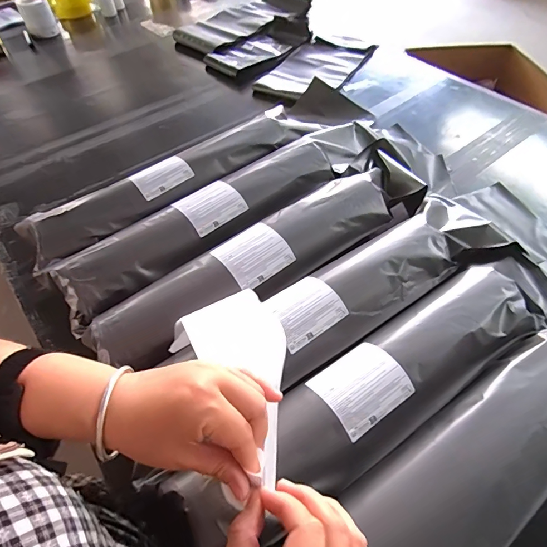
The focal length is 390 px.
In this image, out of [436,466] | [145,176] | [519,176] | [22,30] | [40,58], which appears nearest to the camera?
[436,466]

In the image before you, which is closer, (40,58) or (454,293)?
(454,293)

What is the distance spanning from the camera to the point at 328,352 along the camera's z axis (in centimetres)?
52.5

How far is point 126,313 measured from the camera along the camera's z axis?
531 mm

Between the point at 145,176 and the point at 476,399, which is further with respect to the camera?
the point at 145,176

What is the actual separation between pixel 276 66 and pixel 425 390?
41.42 inches

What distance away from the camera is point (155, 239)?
61.9 centimetres

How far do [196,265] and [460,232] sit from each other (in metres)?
0.441

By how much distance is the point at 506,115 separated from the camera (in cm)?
99.3

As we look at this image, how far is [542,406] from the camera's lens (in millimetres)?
431

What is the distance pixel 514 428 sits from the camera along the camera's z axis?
421mm

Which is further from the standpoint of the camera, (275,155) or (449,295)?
(275,155)

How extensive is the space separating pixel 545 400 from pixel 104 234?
0.657 m

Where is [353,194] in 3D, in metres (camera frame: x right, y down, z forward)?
(0.137, -0.136, 0.666)

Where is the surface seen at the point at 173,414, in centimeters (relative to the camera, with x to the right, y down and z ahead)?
(-6.6, 9.3, 25.4)

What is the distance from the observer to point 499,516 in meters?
0.383

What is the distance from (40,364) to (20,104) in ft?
3.813

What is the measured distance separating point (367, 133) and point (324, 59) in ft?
1.495

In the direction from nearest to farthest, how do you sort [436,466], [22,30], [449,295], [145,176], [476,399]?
[436,466] < [476,399] < [449,295] < [145,176] < [22,30]

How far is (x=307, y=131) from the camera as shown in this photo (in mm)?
825

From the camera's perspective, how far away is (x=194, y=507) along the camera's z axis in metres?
0.379

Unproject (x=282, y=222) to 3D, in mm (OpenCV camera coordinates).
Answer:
(14, -83, 629)

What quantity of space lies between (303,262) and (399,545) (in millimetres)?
377
